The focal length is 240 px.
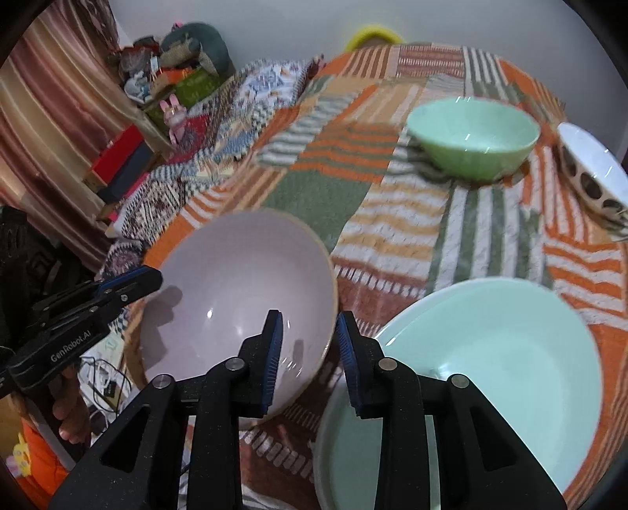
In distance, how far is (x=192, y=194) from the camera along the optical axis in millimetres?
518

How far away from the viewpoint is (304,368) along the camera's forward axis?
0.124m

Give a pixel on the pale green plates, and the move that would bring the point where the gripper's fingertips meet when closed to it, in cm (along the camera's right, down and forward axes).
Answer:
[491, 353], offset (10.7, 1.8, -2.4)

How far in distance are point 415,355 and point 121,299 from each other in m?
0.188

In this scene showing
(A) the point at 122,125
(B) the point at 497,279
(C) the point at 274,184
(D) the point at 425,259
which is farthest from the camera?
(A) the point at 122,125

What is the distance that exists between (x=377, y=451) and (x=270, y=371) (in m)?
0.083

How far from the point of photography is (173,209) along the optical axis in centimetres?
56.1

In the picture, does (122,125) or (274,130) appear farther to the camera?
(122,125)

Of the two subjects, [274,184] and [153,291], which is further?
[274,184]

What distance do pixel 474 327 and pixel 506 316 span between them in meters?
0.023

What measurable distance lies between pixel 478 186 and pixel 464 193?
17mm

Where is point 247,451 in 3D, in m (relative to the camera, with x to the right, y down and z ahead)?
(-0.040, 0.129, 0.122)

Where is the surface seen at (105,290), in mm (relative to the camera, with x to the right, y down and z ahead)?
(-145, 21, 128)

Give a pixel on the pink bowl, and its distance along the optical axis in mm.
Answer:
(240, 298), 182 mm

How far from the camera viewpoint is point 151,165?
2.587 ft

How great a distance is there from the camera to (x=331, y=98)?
16.76 inches

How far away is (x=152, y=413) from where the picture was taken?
0.050 meters

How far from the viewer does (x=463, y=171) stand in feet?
0.565

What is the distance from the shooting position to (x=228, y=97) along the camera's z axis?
2.035 ft

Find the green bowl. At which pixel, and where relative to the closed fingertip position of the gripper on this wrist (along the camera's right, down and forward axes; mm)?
[473,141], offset (189, -173, 76)

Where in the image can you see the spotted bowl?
(589,173)
